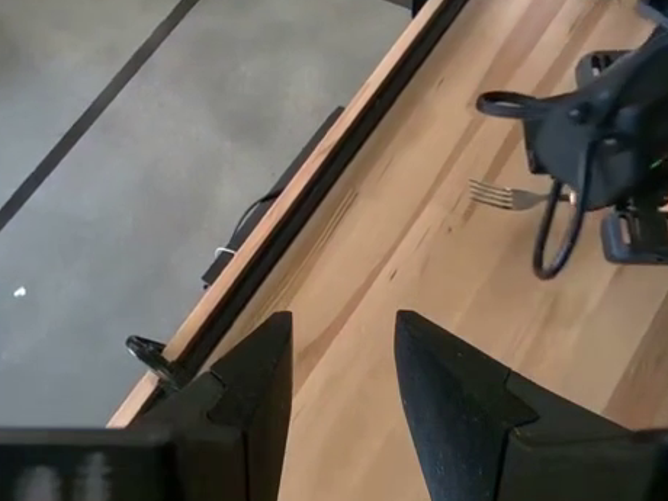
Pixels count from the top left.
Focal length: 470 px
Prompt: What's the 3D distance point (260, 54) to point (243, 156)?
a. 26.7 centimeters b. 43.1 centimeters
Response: b

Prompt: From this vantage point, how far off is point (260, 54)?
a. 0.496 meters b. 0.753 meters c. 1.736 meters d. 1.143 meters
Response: c

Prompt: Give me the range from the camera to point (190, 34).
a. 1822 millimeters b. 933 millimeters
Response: a

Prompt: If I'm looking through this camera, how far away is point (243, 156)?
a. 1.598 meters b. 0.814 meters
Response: a

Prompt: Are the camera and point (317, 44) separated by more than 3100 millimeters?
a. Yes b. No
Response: b

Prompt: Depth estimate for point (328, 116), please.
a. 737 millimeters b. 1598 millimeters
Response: b

